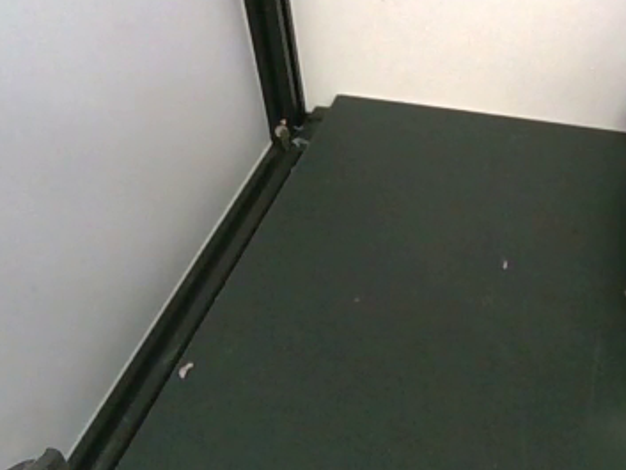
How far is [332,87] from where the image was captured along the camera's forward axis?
0.662m

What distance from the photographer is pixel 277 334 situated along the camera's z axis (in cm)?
46.2

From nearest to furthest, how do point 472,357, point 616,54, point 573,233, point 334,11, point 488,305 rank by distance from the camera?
point 472,357 < point 488,305 < point 573,233 < point 616,54 < point 334,11

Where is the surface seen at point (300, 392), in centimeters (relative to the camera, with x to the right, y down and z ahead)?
(-0.7, 9.7, 42.6)

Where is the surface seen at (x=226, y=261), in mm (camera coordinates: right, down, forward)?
(-67, 21, 556)

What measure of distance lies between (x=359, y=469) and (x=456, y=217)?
0.217 meters

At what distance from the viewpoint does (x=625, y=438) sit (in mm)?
374

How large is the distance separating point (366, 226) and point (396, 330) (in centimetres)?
10.4

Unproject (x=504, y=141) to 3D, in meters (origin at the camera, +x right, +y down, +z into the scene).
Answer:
(0.164, -0.081, 0.585)

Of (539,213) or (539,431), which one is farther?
(539,213)

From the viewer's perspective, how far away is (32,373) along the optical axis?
1.406ft

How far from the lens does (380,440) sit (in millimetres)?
396

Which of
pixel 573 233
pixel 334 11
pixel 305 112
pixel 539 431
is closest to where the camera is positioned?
pixel 539 431

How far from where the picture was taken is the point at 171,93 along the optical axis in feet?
1.704

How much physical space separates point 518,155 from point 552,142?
0.117 feet

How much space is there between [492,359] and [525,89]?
0.876 ft

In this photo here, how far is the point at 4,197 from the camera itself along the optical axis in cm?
39.0

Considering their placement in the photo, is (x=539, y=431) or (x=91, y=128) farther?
(x=91, y=128)

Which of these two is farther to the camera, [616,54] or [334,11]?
[334,11]

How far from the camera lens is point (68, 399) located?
0.461 meters

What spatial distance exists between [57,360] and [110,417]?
0.059 metres

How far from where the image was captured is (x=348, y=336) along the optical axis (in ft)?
1.490

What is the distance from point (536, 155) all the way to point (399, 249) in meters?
0.158
